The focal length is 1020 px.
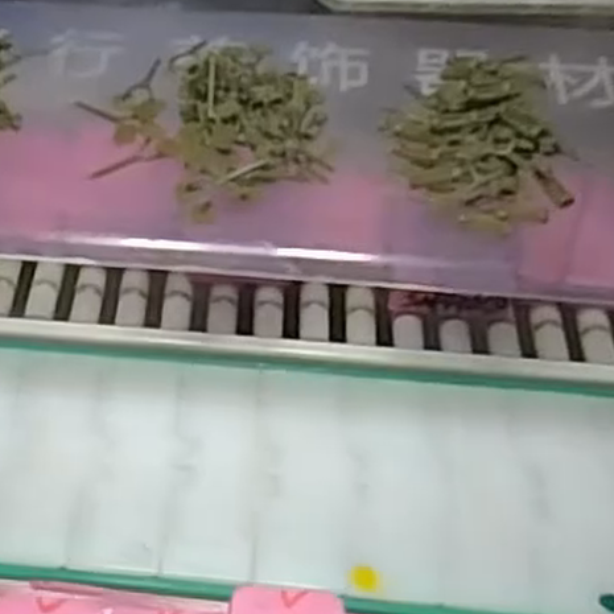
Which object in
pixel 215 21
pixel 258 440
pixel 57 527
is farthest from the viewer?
pixel 215 21

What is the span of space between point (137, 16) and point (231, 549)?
0.33 meters

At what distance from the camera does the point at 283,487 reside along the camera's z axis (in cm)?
44.2

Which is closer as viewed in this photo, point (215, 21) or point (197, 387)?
point (197, 387)

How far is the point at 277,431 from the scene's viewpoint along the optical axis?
1.511 feet

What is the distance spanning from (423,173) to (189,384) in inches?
5.61

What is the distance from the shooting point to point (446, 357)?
0.51 m

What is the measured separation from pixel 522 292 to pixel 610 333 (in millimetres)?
51

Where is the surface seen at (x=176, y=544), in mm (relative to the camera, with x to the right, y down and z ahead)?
(-55, 99, 417)

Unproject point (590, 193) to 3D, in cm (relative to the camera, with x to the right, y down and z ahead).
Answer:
(14.6, -5.9, 56.5)

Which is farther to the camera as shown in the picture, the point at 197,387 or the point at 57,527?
the point at 197,387

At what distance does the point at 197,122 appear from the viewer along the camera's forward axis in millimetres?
438

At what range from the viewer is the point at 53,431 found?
0.44 metres

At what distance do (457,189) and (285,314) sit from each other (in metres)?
0.13

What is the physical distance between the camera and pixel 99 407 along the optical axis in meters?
0.46

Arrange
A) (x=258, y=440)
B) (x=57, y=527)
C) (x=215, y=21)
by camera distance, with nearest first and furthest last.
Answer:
(x=57, y=527), (x=258, y=440), (x=215, y=21)

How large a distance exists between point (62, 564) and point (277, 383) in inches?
5.25

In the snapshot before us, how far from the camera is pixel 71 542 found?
0.41 metres

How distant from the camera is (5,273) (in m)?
0.52

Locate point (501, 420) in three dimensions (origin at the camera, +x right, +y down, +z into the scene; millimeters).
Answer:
(86, 52, 479)

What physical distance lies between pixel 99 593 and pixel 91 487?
51 millimetres

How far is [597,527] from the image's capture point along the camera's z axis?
1.469 feet
